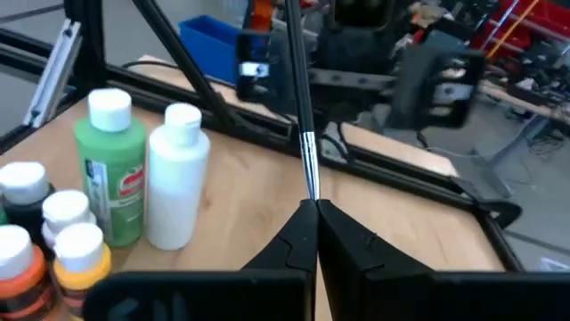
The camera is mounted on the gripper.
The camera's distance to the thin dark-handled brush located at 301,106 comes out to 11.7 centimetres.
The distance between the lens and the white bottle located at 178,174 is 23.9 centimetres.
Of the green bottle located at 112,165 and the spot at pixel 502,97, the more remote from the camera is the spot at pixel 502,97.
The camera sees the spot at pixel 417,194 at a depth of 54.0 centimetres.
